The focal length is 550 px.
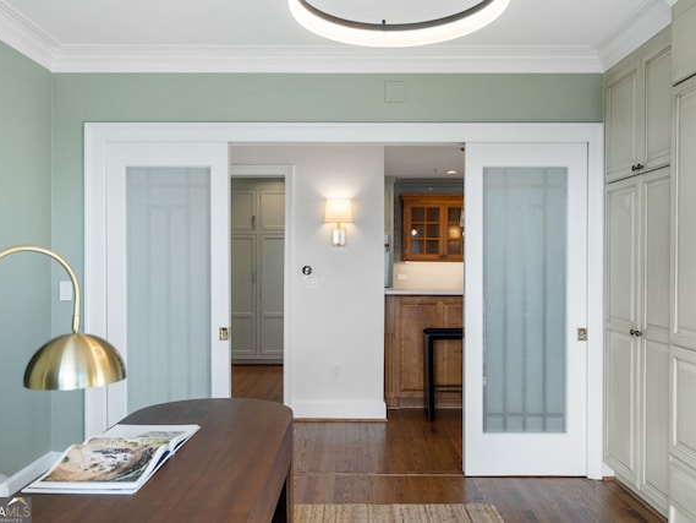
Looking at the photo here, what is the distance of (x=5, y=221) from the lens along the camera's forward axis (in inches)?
113

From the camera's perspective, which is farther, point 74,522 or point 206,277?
point 206,277

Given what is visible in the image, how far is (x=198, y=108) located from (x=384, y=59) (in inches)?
46.0

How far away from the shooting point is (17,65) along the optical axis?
2.97 meters

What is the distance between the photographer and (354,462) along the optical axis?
3645 millimetres

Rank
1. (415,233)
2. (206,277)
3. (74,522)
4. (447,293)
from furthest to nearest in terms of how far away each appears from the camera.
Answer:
(415,233)
(447,293)
(206,277)
(74,522)

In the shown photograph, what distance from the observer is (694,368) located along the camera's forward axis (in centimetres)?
231

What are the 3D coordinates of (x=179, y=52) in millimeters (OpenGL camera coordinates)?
(-1007, 1248, -3260)

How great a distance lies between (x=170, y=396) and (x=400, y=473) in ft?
5.00

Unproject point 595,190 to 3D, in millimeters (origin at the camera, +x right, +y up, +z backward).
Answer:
(1499, 430, -3329)

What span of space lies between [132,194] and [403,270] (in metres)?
4.85

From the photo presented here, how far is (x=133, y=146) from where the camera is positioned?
3.36 meters

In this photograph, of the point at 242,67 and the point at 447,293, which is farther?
the point at 447,293

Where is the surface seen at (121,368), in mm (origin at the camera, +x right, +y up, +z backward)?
(-531, -250, -1280)

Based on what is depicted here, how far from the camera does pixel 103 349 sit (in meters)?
1.25

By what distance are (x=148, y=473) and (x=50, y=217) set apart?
2.41 metres

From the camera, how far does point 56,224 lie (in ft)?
10.9

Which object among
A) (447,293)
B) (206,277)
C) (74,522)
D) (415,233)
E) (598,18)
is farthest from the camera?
(415,233)

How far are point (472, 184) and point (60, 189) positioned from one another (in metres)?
2.52

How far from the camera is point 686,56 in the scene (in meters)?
2.34

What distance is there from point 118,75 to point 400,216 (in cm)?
482

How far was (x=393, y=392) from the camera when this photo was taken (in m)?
4.89

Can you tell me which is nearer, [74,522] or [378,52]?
[74,522]
